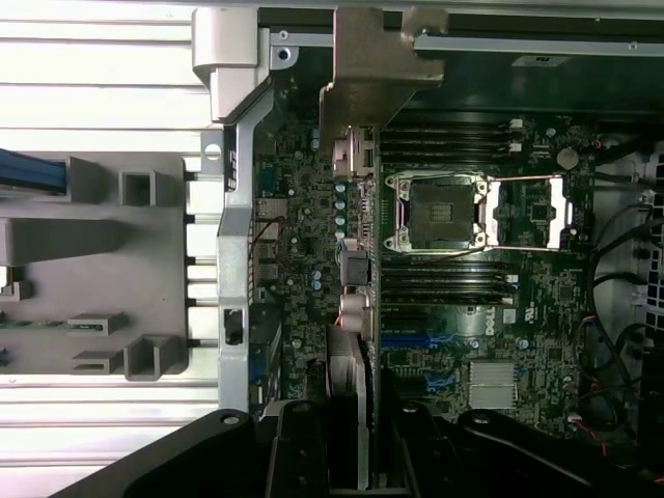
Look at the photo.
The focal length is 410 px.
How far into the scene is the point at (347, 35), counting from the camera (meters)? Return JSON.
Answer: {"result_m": 0.092}
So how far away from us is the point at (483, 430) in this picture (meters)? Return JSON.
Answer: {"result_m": 0.098}
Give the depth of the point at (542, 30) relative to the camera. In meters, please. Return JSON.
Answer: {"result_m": 0.214}
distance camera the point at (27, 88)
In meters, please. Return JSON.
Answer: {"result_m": 0.370}
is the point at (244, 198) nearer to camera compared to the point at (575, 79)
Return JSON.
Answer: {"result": true}
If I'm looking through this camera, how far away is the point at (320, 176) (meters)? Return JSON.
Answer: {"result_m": 0.364}
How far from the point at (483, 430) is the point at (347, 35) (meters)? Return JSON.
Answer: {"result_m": 0.098}
